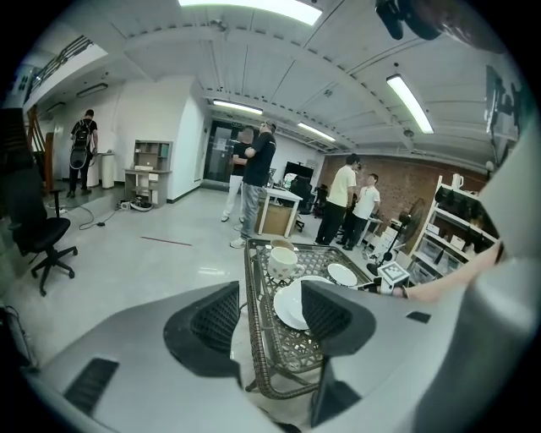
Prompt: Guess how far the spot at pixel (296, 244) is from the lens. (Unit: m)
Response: Around 0.732 m.

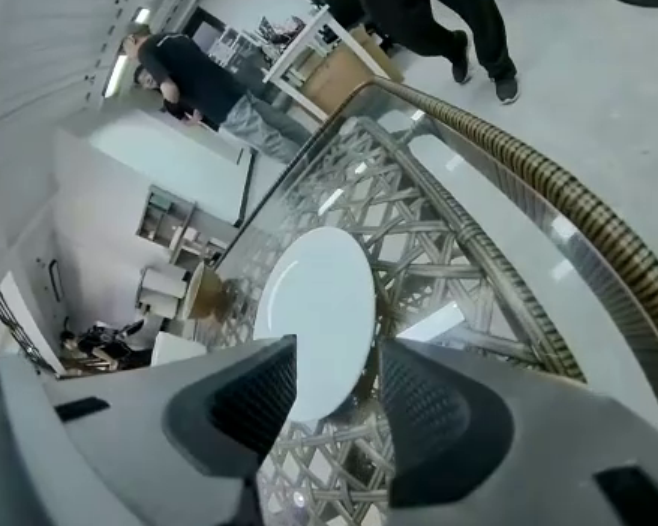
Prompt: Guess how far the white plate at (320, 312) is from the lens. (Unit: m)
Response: Around 0.182 m.

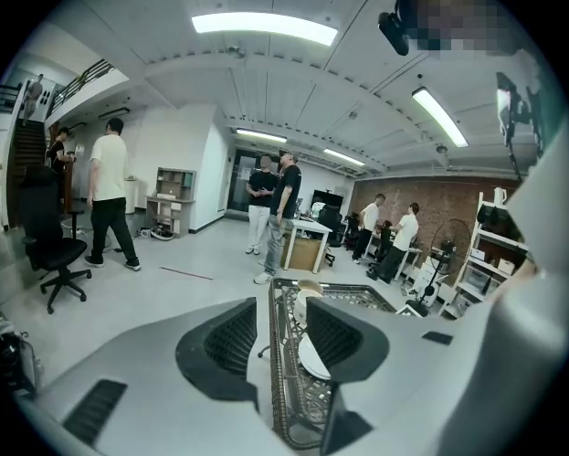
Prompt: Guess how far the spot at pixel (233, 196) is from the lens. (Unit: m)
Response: Around 5.249 m.

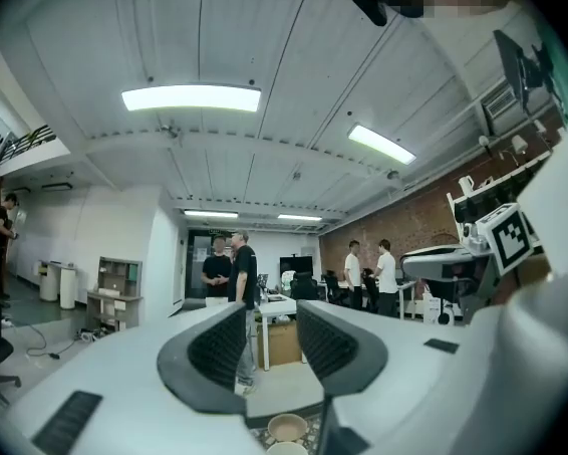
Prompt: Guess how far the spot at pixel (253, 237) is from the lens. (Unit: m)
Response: Around 5.289 m.

